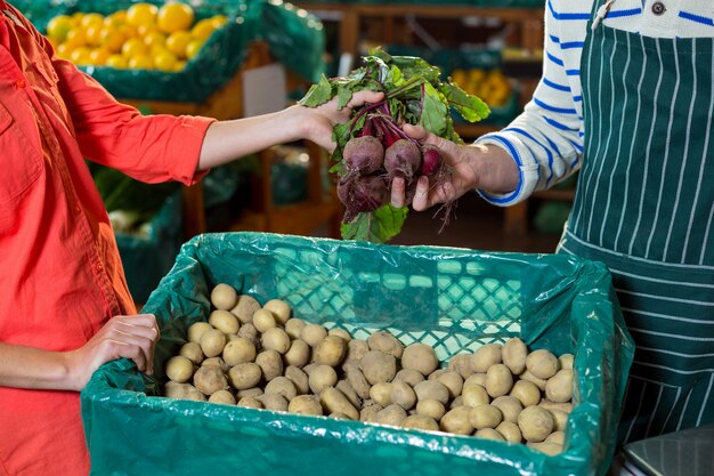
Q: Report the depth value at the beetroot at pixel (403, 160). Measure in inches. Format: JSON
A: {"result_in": 57.8}
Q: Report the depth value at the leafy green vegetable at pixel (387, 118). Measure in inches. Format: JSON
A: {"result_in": 60.6}
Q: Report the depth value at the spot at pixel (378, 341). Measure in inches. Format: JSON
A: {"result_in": 58.6}
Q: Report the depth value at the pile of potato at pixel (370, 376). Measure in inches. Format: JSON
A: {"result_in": 57.0}
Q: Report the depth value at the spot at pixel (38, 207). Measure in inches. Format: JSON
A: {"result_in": 54.9}
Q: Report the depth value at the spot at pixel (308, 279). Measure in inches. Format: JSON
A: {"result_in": 60.7}
